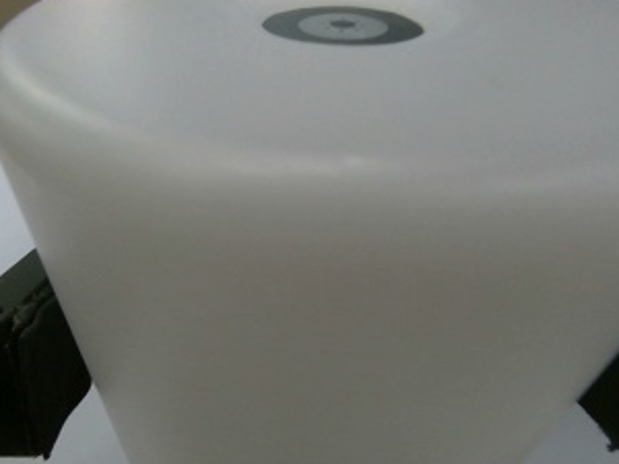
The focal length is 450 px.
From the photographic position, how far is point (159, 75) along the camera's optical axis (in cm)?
5.2

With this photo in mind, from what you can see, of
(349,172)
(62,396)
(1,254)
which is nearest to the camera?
(349,172)

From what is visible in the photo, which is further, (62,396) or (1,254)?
(1,254)

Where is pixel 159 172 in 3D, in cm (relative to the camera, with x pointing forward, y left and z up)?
(4.1, 1.4, 0.6)

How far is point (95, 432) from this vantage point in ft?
0.55

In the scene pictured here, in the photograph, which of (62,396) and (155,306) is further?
(62,396)

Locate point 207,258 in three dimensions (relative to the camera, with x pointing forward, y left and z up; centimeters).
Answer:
(4.3, 1.0, -0.3)

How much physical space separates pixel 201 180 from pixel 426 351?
2.9 cm

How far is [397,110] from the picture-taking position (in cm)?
4.9

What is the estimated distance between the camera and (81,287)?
5.4 centimetres

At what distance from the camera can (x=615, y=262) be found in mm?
46

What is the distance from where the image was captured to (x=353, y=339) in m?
0.05

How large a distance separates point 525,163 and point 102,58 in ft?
0.16

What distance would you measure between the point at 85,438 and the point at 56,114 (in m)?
0.17

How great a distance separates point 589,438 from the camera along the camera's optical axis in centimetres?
18.2

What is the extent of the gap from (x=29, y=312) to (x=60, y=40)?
4.1 cm

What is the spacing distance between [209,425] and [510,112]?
0.171 ft

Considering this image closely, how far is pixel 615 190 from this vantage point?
0.140 feet

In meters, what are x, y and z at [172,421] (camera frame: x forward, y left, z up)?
(0.061, 0.019, -0.027)

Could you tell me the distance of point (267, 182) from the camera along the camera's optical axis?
0.04 metres

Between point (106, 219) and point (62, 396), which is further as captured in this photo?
point (62, 396)

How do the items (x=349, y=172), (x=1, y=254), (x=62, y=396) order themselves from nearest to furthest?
(x=349, y=172), (x=62, y=396), (x=1, y=254)
